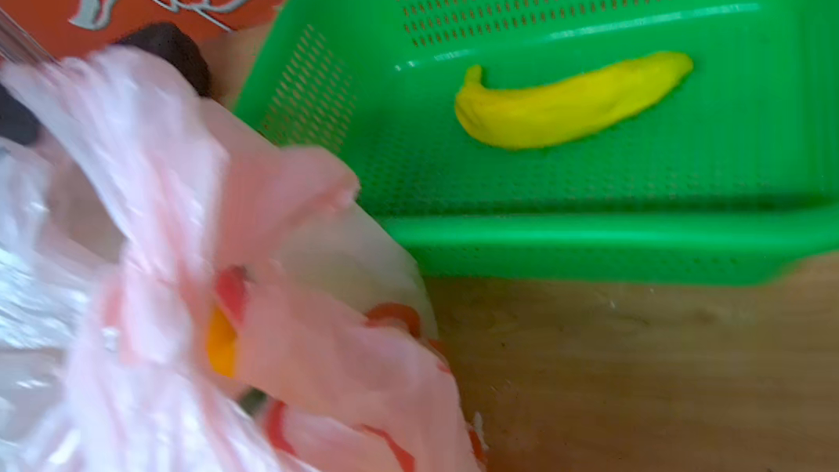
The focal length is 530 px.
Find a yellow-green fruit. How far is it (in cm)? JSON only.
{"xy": [533, 118], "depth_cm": 35.2}
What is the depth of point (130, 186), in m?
0.14
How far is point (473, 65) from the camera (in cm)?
43.6
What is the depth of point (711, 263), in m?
0.26
